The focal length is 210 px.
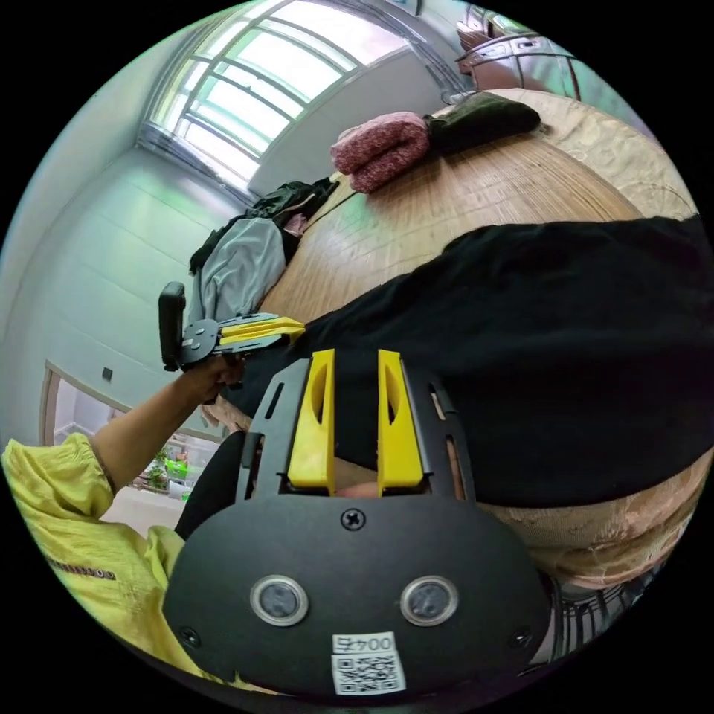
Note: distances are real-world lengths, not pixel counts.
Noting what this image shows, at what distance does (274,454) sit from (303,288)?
55.2 cm

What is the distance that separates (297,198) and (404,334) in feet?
3.723

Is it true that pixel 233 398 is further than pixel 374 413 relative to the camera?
Yes

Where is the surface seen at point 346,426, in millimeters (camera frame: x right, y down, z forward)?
(-15, 72, 227)

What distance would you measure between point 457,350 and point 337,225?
25.20 inches

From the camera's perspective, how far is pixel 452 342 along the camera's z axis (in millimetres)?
186

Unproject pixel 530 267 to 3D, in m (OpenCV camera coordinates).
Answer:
(0.169, -0.094, 0.149)

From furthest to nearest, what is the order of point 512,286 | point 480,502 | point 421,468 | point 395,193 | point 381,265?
point 395,193 → point 381,265 → point 512,286 → point 480,502 → point 421,468

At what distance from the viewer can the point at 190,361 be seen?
0.215 m

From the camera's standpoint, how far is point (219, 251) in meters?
0.854

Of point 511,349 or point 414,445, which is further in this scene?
point 511,349

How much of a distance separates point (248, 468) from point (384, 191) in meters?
0.730

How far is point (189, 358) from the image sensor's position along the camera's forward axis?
8.55 inches

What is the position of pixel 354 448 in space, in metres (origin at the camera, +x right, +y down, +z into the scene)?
(-0.005, 0.091, 0.208)

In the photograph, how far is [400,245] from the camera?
336 millimetres

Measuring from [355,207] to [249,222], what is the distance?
659mm

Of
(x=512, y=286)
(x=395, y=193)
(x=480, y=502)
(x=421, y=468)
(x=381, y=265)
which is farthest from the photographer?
(x=395, y=193)

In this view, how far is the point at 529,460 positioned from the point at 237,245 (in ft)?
3.840

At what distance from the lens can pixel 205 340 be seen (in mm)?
234

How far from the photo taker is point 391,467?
0.208 ft

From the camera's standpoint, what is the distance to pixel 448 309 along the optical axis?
0.204 metres

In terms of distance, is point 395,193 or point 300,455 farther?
point 395,193

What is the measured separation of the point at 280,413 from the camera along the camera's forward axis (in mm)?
80
